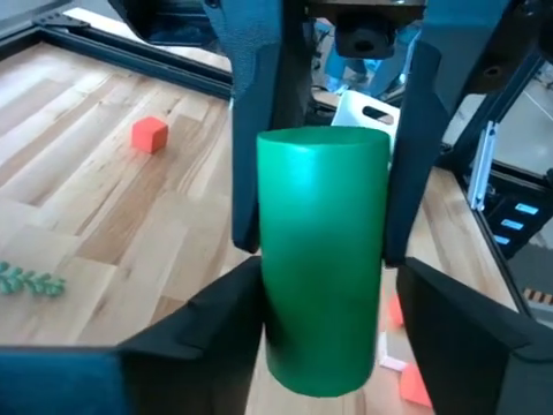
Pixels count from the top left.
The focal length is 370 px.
Estimate how far from the lens the spot at <265, 98> is.
A) 194 mm
B) 388 mm
C) 98 mm
D) 49 mm

C

What's the straight distance from the spot at <220, 382> over to the spot at <456, 182>?
A) 678 mm
B) 401 mm
C) 237 mm
D) 1145 mm

A

Range to the spot at <179, 80>?
A) 933 mm
B) 431 mm
C) 634 mm

C

Which sits closer to the camera, the spot at <456, 182> or the spot at <413, 395>, in this frame?
A) the spot at <413, 395>
B) the spot at <456, 182>

A

